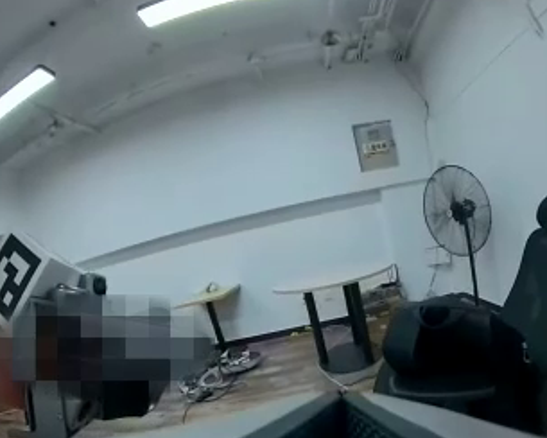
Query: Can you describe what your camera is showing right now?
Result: It shows a tilted view of a white-walled room with small tables, cables on a wooden-looking floor, a standing fan, a black chair with a dark bag on it, and a blurred-out patch on the left.
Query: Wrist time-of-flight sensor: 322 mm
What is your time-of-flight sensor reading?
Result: My time-of-flight sensor reads 322 mm.
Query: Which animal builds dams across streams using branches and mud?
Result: The beaver.
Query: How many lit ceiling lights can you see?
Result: I can see two lit ceiling lights.
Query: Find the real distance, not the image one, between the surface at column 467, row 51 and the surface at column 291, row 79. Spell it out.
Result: one hundred eighty-nine centimetres
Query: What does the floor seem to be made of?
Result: The floor looks like wood or wood-effect planks.
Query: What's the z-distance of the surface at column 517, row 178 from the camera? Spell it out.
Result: one hundred forty-seven centimetres
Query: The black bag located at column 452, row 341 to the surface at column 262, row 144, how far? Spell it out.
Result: two hundred ninety centimetres
